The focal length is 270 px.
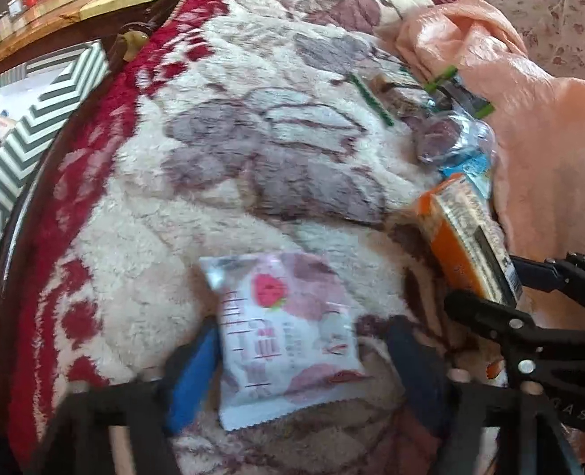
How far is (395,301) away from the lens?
5.38 inches

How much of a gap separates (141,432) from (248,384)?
0.05 meters

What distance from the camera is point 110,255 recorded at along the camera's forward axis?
12.2 cm

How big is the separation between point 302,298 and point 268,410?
5.2cm

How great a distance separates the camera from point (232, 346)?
0.10m

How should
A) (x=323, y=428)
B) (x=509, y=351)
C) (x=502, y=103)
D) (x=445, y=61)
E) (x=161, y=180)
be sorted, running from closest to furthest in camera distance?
(x=509, y=351) < (x=323, y=428) < (x=161, y=180) < (x=502, y=103) < (x=445, y=61)

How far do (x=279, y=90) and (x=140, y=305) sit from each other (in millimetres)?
173

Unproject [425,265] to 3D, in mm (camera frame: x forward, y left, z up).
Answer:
(150, -80, -16)

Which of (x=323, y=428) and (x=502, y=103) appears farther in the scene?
(x=502, y=103)

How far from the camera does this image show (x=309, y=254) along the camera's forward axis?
133 mm

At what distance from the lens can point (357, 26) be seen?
1.013 feet

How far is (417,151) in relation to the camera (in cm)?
18.5

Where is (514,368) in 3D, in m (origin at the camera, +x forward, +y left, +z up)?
(0.070, -0.085, -0.049)

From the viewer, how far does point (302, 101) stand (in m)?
0.18

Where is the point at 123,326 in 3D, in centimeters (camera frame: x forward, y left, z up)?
(10.9, 8.2, -4.2)

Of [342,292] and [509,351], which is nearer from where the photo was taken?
[509,351]

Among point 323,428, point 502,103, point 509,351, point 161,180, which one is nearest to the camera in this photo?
point 509,351

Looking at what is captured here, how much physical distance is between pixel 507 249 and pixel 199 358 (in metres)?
0.23

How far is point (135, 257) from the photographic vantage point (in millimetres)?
123

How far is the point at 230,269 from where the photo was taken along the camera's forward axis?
11.8 centimetres

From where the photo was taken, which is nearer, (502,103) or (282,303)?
(282,303)

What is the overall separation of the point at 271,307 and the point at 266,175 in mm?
67

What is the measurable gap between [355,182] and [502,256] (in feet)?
0.35
